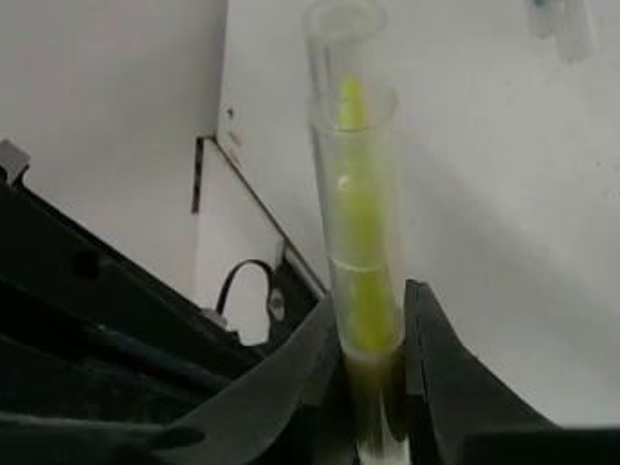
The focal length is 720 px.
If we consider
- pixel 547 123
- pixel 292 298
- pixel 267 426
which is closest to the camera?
pixel 267 426

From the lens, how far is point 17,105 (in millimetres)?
663

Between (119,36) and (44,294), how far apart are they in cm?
53.1

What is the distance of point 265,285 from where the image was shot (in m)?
0.663

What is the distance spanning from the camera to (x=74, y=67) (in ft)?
2.178

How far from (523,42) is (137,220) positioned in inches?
21.18

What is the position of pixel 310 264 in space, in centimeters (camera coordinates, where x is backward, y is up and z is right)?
(-57.5, -2.5, 0.2)

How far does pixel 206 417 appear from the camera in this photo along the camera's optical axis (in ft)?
0.280

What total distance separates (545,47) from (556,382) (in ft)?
0.534

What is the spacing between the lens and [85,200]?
74.1 cm

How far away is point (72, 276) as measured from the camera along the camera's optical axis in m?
0.185

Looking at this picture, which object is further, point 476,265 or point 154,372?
point 476,265

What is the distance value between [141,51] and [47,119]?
4.12 inches

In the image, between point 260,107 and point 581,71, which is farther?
point 260,107

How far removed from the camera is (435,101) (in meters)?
0.395

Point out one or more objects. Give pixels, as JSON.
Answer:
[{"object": "yellow-green pen", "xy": [354, 193]}]

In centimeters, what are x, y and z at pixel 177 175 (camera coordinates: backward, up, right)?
(-76.9, 6.0, -13.6)

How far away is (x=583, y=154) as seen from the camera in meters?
0.303
